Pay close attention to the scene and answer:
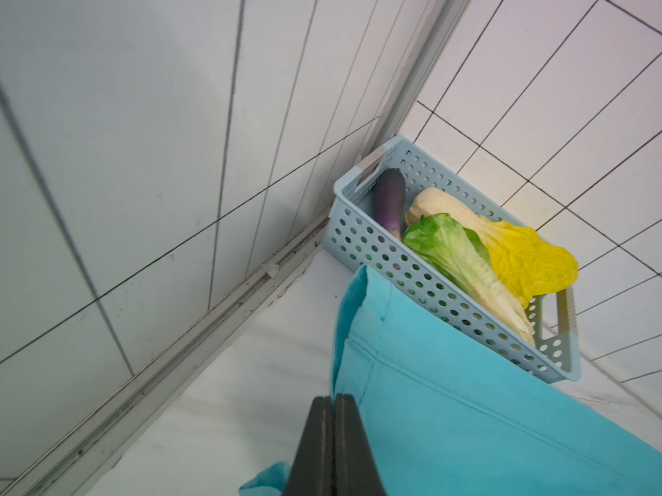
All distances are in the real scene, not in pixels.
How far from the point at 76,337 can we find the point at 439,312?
29.8cm

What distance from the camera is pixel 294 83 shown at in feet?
0.611

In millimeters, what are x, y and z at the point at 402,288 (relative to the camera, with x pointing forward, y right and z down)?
(310, 79, 42)

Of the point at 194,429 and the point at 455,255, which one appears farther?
the point at 455,255

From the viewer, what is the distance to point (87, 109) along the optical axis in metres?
0.091

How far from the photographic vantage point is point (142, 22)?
0.091m

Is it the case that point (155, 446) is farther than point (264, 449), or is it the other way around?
point (264, 449)

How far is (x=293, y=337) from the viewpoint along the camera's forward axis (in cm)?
27.0

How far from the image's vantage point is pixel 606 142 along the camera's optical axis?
33.2 centimetres

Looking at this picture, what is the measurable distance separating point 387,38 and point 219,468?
0.366m

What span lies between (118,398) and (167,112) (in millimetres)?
231

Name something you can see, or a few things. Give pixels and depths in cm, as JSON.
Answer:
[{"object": "green leafy lettuce", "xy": [450, 253], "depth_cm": 29.8}, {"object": "yellow-leafed cabbage", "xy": [528, 258], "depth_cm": 33.3}, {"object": "pale blue-grey perforated plastic basket", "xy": [391, 266], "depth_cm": 30.2}, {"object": "purple eggplant", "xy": [388, 202], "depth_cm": 37.7}]

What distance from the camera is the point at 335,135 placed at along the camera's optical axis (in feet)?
0.999

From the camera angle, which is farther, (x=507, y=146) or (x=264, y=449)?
(x=507, y=146)

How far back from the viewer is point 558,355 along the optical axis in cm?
29.3

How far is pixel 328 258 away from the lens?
0.343m

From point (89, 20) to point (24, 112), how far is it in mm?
30

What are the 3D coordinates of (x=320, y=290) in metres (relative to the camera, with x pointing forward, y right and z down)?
(0.312, -0.011, 0.045)
